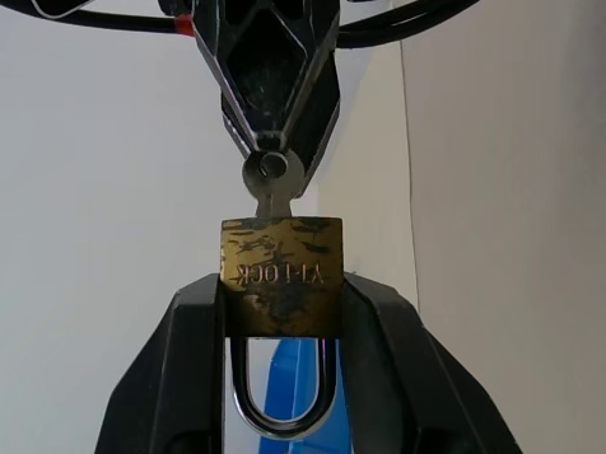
From the lens, the brass padlock is about 3.7 inches away.
The brass padlock is roughly 0.9 inches across.
